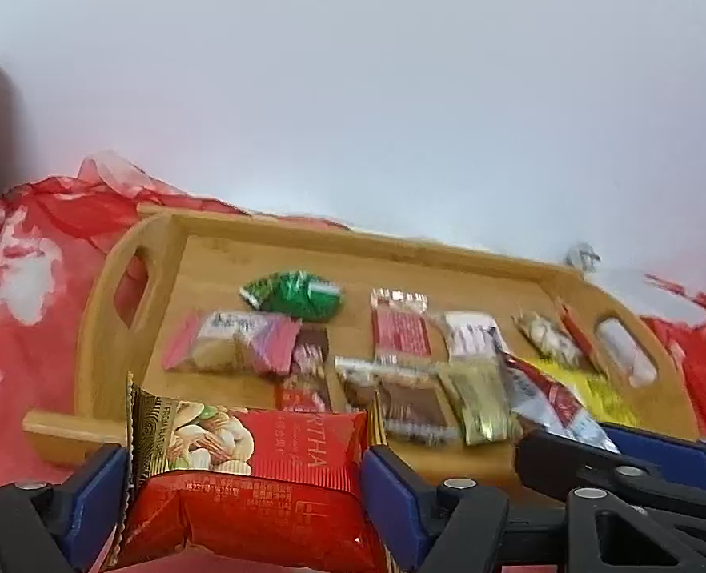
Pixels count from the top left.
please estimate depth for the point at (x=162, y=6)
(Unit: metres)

0.497 metres

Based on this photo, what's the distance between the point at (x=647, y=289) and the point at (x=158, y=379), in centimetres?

56.3 centimetres

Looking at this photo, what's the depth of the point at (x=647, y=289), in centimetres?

63.7 centimetres

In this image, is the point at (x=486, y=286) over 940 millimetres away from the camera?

no

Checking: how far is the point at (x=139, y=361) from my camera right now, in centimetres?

30.0 centimetres

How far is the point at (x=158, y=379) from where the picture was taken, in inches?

11.7 inches

